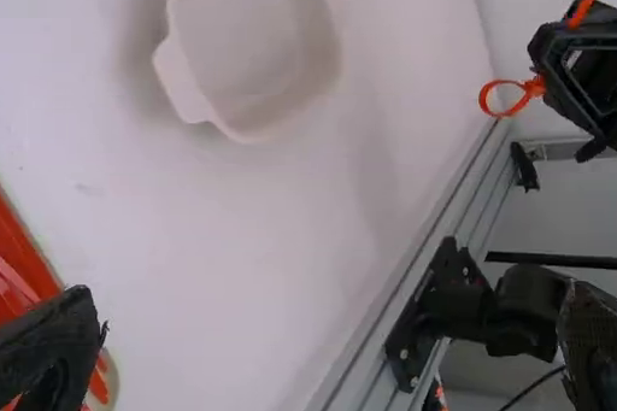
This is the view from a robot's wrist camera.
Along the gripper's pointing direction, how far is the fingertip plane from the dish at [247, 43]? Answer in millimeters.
Still 344 millimeters.
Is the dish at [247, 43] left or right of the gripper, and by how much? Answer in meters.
0.072 meters to the left, approximately.
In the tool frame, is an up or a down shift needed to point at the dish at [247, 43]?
Shift down.
